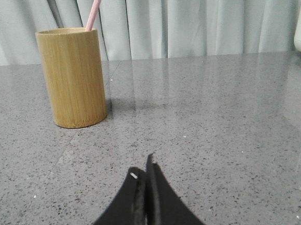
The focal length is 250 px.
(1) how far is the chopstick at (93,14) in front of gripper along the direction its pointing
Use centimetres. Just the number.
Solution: 25.2
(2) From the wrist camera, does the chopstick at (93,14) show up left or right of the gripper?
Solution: left
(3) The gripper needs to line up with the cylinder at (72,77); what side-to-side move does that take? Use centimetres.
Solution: 9.2 left
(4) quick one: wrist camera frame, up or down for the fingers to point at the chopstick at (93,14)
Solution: up
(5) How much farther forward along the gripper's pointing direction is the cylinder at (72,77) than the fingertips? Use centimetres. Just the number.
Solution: 23.2
